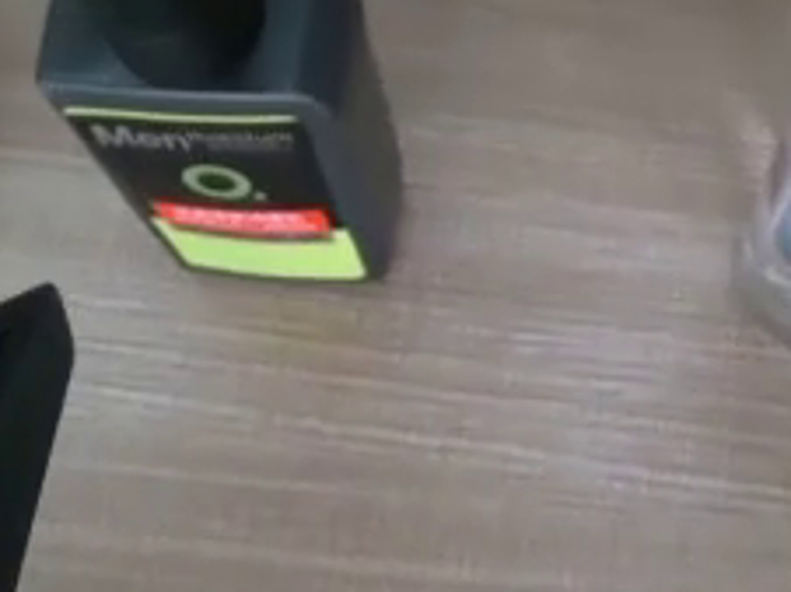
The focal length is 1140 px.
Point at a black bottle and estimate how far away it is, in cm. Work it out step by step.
Location: (204, 57)
Endpoints: (41, 68), (360, 25)
Size in the image = sqrt((360 - 41)**2 + (68 - 25)**2) = 322 px
True size ~ 6.7 cm
Distance = focal length * true size / size in the image = 1140 * 6.7 / 322 = 23.7 cm
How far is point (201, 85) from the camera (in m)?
0.23
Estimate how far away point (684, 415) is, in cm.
31.4
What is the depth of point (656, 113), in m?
0.34
